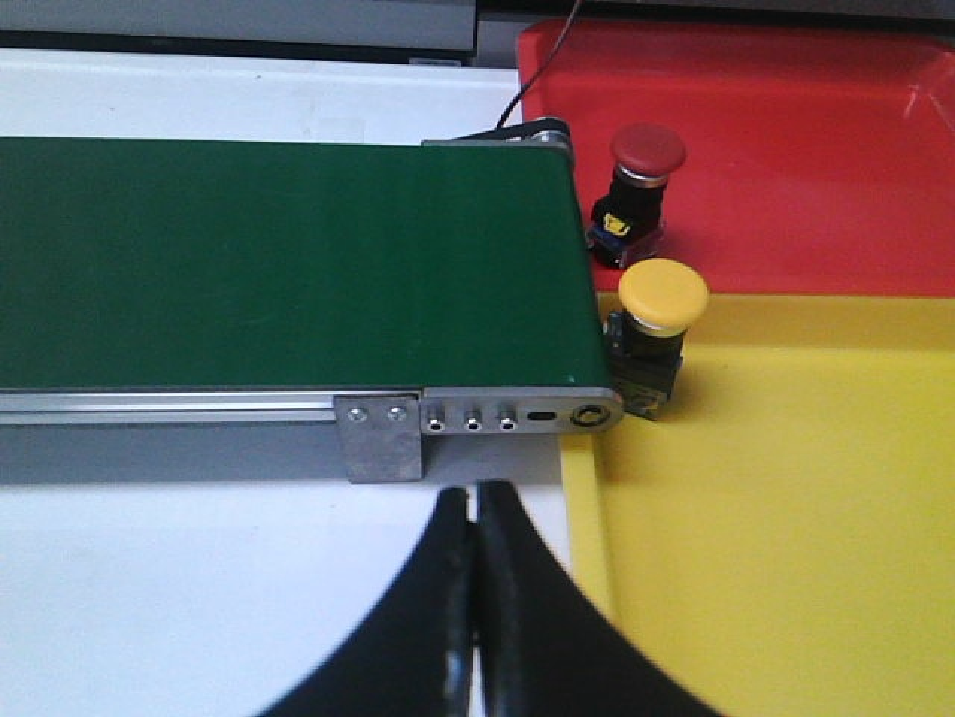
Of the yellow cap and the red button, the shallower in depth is the yellow cap.
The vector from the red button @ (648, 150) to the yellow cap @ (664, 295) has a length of 4 in.
